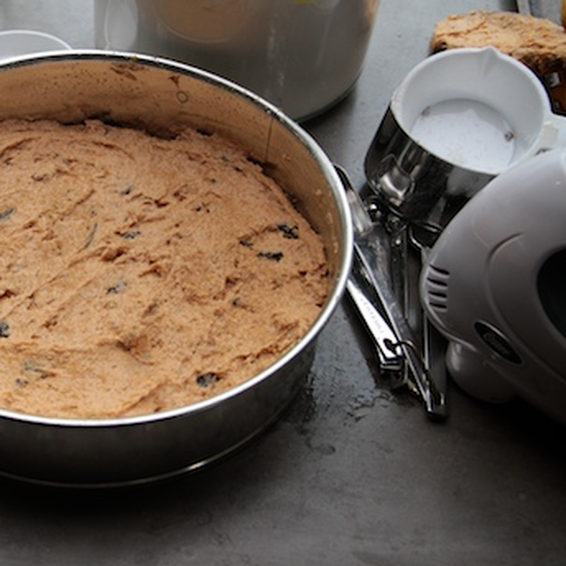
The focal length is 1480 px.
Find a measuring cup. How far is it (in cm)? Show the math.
Location: (456, 132)
Edge pixels: (375, 193), (533, 74)
Apparent span = sqrt((533 - 375)^2 + (193 - 74)^2) = 198 px
True span ≈ 10.4 cm
Distance from the camera = focal length * true span / apparent span = 1480 * 10.4 / 198 = 77.7 cm
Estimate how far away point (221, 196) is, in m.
0.772
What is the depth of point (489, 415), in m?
0.726
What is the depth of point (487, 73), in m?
0.792
